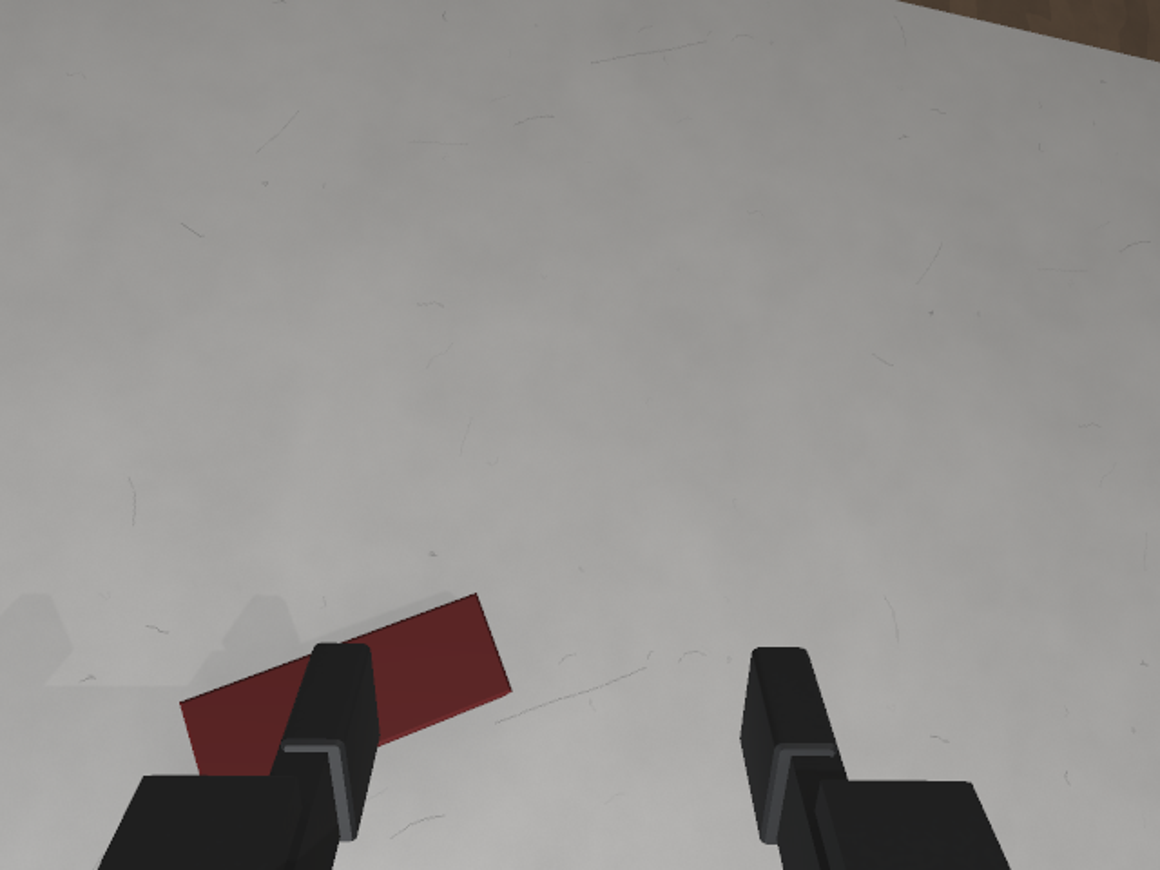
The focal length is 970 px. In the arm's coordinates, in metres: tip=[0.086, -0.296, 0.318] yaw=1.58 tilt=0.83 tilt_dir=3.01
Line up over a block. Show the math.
Block: pixel (408, 676)
Spot straight below the gripper: (459, 733)
Offset right in the picture ≈ -0.021 m
Offset up in the picture ≈ 0.018 m
Picture right, in the arm's axes = (cos(yaw), sin(yaw)) = (cos(1.58), sin(1.58)) = (-0.009, 1.000)
Picture up, in the arm's axes = (-sin(yaw), cos(yaw)) = (-1.000, -0.009)
Move = offset right × picture right + offset up × picture up = -0.021 × (-0.009, 1.000) + 0.018 × (-1.000, -0.009) = (-0.018, -0.021) m
Goal = tip + move = (0.086, -0.296) + (-0.018, -0.021) = (0.068, -0.317) m
Distance to move = √((-0.018)² + (-0.021)²) = 0.028 m
Already lined up (within 0.02 m)? 0.028 ≥ 0.02, so no
